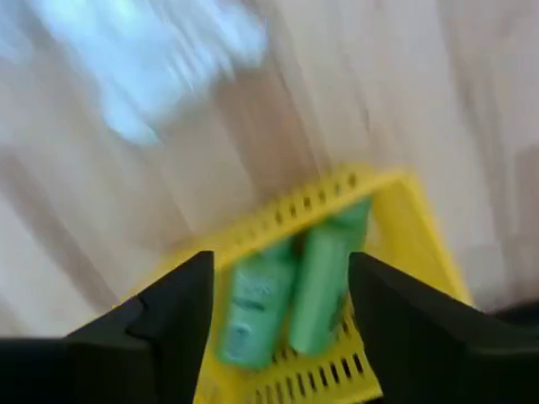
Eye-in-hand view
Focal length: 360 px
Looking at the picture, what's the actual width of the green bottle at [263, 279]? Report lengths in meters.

Best guess: 0.029 meters.

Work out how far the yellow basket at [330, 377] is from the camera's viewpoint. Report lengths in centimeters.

Its depth is about 20.4 centimeters.

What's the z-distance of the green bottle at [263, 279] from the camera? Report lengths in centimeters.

Its depth is about 17.7 centimeters.

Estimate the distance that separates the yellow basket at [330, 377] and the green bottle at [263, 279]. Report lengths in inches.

Looks like 3.1 inches.

